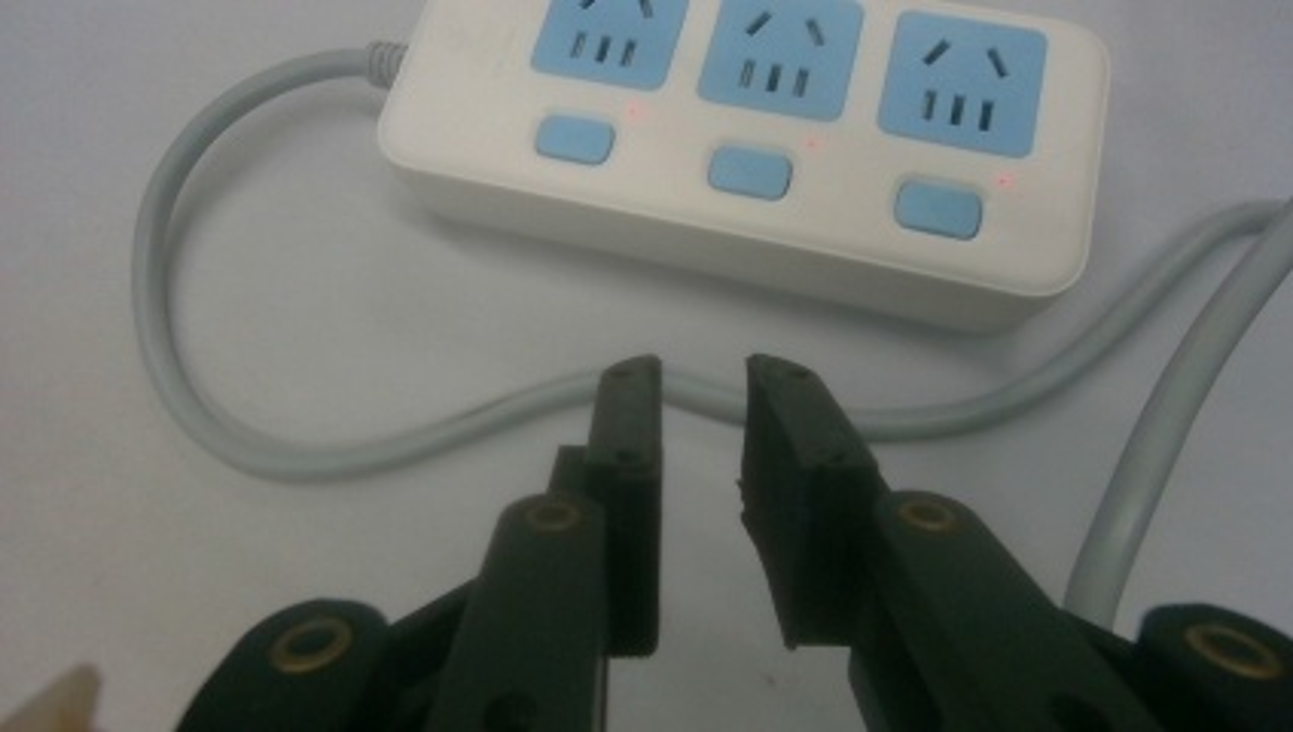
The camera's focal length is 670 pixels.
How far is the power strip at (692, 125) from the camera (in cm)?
15.6
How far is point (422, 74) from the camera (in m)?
0.16
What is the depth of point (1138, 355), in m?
0.16
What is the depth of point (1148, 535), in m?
0.15
